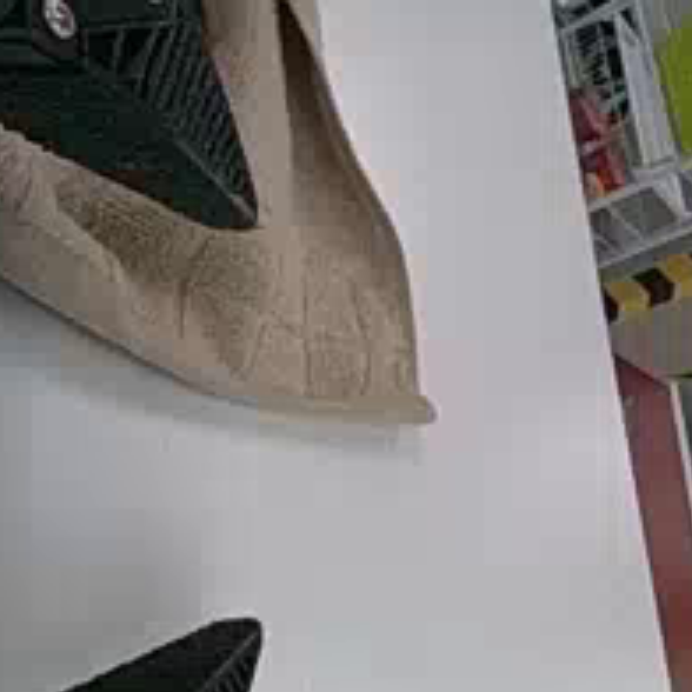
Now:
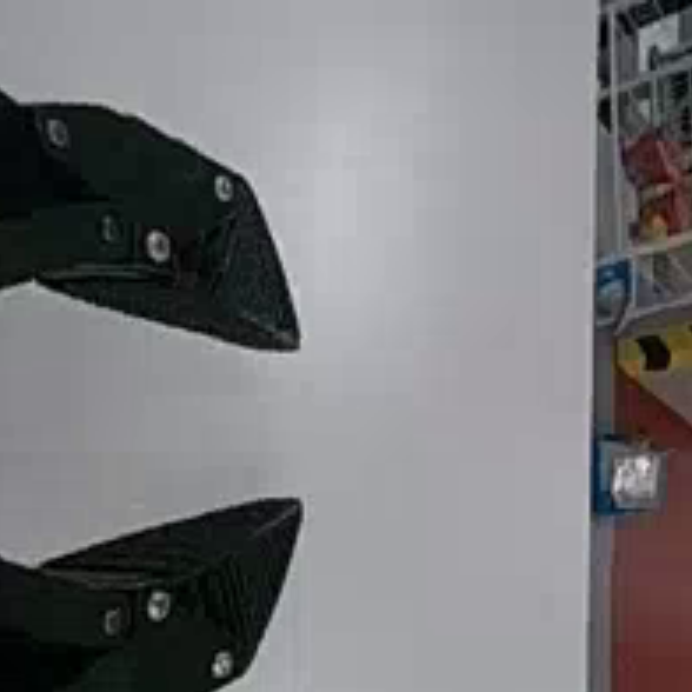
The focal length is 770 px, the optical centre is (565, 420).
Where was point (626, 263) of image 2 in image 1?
hidden
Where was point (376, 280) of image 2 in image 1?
[441, 287]
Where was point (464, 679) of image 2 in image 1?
[572, 623]
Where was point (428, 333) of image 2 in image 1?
[488, 327]
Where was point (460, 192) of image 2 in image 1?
[484, 193]
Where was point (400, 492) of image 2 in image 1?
[497, 471]
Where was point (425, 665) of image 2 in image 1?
[544, 616]
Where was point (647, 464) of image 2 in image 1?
hidden
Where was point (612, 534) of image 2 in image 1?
hidden
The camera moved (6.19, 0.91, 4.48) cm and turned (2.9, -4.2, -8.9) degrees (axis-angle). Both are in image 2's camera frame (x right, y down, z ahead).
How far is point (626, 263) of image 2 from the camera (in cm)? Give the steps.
In image 1: hidden, so can't triangulate
Depth by eye ≈ 163.8 cm
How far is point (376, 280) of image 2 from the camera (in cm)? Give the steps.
In image 1: (441, 287)
Lens distortion: small
Without the rotation = (441, 287) rotated by (-2.9, 4.2, 8.9) degrees = (518, 315)
Shift in x = 518 - 376 = 142 px
Pixels from centre = 518 - 565 = -47 px
Depth = (focal length · move right - pixels from centre · move ahead) / shift = (770 · 6.19 - (-47) · 4.48) / 142 = (4766.3 - (-210.56)) / 142 = 4976.86 / 142 = 35.0 cm
